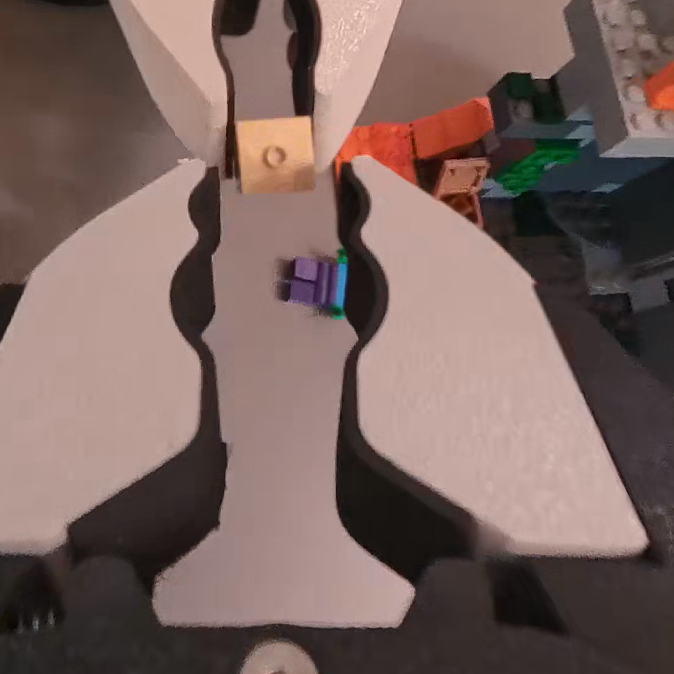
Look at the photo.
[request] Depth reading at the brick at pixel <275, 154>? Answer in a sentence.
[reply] The distance from the camera to the brick at pixel <275, 154> is 0.138 meters.
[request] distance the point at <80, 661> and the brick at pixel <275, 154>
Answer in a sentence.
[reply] The distance of the point at <80, 661> from the brick at pixel <275, 154> is about 0.104 meters.
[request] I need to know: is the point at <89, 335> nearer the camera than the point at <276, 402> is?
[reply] Yes.
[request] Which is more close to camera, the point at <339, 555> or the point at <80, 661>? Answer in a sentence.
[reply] Comparing the point at <339, 555> with the point at <80, 661>, the nearer to the camera is the point at <80, 661>.
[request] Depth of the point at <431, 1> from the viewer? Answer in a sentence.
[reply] The point at <431, 1> appears at a camera distance of 0.281 meters.
